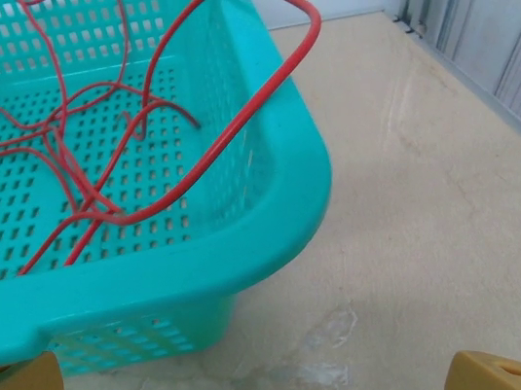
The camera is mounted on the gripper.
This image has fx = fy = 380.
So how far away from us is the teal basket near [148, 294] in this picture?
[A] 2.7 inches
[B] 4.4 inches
A
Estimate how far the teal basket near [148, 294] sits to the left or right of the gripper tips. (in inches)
left by 0.7 inches
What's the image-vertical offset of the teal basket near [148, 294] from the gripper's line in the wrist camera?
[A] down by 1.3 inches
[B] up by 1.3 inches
B
